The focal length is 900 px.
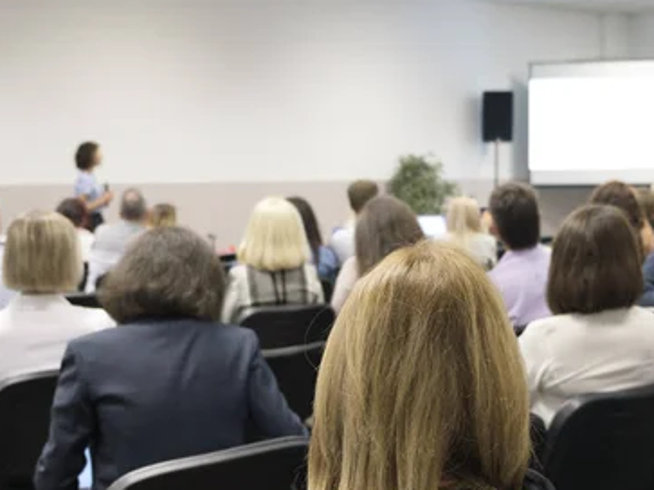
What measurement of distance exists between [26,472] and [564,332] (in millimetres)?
1603

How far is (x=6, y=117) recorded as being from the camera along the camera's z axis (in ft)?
28.4

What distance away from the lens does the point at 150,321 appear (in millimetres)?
2062

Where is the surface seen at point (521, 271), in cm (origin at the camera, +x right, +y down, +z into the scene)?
(79, 11, 361)

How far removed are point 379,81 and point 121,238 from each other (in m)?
5.68

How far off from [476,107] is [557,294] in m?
9.56

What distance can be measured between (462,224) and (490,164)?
7.15 meters

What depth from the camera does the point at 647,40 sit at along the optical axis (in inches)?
506

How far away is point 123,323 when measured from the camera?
2.12 meters

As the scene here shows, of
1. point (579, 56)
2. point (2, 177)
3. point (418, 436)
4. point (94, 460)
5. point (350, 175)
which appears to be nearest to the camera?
point (418, 436)

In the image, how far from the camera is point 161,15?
9.40 m

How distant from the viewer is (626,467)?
2406mm

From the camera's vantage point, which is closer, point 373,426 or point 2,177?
point 373,426

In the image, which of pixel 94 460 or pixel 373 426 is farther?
pixel 94 460

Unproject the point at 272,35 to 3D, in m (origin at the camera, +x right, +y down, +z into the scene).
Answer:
(-0.60, -2.32, 10.11)

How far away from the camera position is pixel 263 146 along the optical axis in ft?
33.2

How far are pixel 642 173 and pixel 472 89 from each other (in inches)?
97.6

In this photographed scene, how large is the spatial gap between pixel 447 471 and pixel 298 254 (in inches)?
119

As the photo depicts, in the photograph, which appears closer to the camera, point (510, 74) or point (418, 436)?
point (418, 436)

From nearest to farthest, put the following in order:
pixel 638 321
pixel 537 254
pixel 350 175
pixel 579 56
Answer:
pixel 638 321, pixel 537 254, pixel 350 175, pixel 579 56

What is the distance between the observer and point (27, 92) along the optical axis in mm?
8738

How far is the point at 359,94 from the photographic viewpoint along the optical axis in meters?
10.8

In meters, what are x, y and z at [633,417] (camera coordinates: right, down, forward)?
(0.81, 0.45, 2.32)
